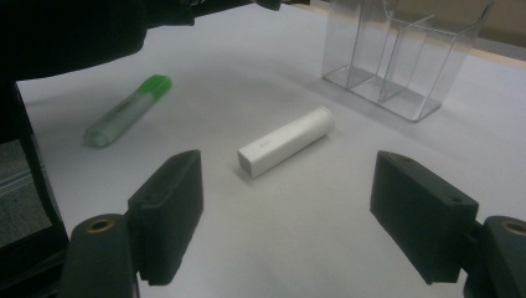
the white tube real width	23 mm
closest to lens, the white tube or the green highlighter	the white tube
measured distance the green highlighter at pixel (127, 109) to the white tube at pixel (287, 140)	165 mm
